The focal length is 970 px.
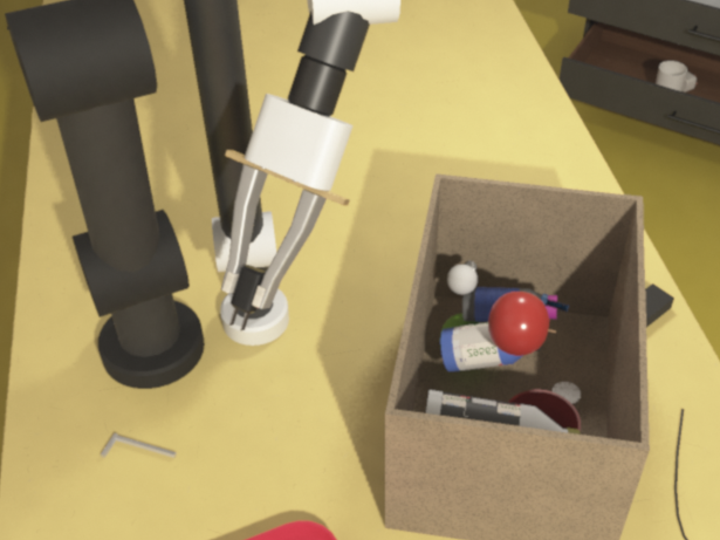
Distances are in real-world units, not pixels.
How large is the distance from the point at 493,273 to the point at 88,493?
589 millimetres

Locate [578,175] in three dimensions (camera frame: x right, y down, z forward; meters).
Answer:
(0.356, -0.154, 1.566)

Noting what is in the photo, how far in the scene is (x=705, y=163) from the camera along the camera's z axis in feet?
8.761

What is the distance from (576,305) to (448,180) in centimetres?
27.2

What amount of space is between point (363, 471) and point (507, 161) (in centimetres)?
63.9

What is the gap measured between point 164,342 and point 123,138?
35.3 centimetres

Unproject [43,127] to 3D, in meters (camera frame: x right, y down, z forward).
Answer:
(-0.538, -0.243, 1.677)

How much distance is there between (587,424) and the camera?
1217mm

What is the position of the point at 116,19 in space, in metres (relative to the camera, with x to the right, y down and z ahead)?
(-0.224, -0.230, 0.902)

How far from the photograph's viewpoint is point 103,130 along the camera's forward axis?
38.21 inches

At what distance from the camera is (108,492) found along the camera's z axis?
3.833ft

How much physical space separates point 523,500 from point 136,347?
0.534 metres

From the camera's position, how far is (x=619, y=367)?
116.1 centimetres

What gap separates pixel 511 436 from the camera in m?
0.957

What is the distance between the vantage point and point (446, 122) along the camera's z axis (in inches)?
65.78

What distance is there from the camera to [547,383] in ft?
4.148

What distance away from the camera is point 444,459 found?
1006 millimetres
